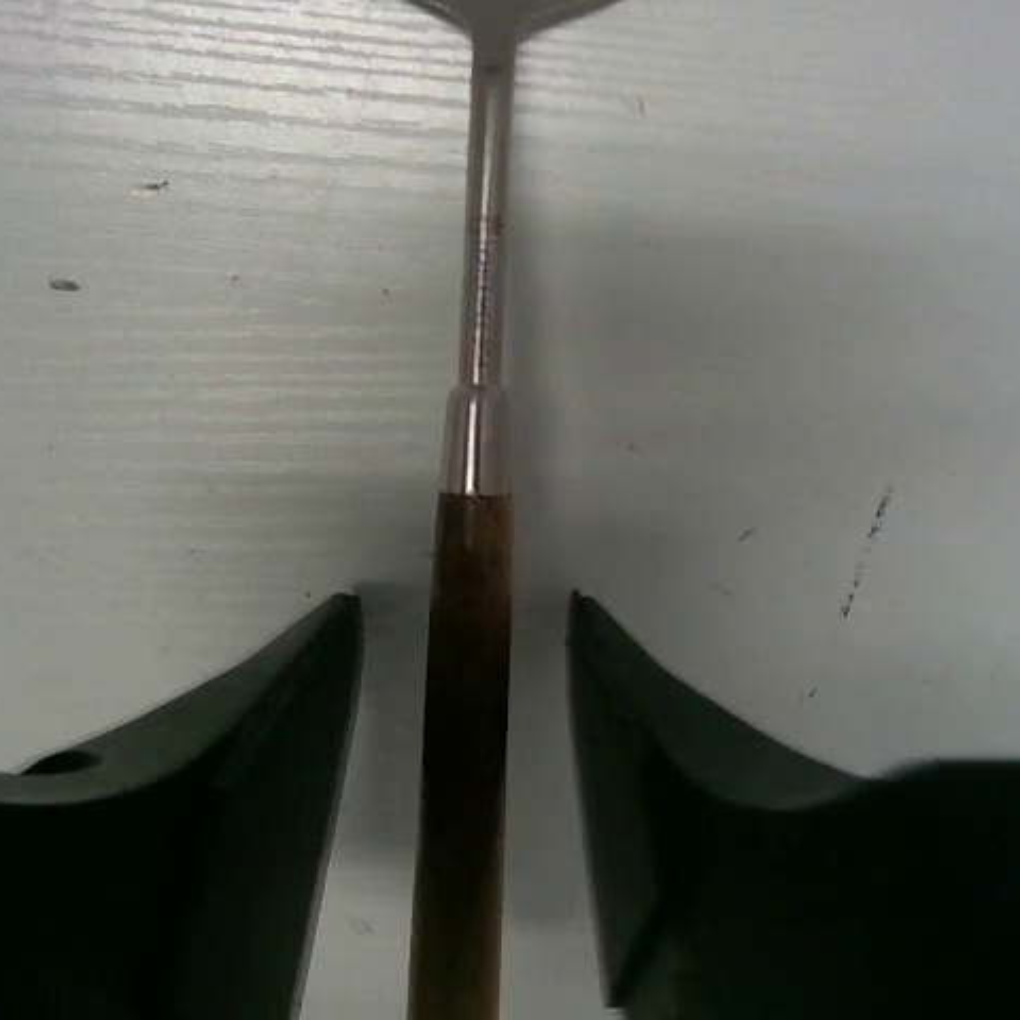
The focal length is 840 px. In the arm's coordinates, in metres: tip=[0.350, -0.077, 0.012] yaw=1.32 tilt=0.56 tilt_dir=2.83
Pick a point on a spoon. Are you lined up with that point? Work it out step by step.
Spoon: at (457, 891)
Spot straight below the gripper: (462, 615)
Offset right in the image ≈ -0.001 m
Offset up in the image ≈ -0.043 m
Image right, in the arm's axes = (cos(yaw), sin(yaw)) = (cos(1.32), sin(1.32)) = (0.248, 0.969)
Image up, in the arm's axes = (-sin(yaw), cos(yaw)) = (-0.969, 0.248)
Move = offset right × image right + offset up × image up = -0.001 × (0.248, 0.969) + (-0.043) × (-0.969, 0.248) = (0.041, -0.012) m
Goal = tip + move = (0.350, -0.077) + (0.041, -0.012) = (0.391, -0.089) m
Length of the move = √(0.041² + (-0.012)²) = 0.043 m
Lined up (within 0.02 m)? 0.043 ≥ 0.02, so no
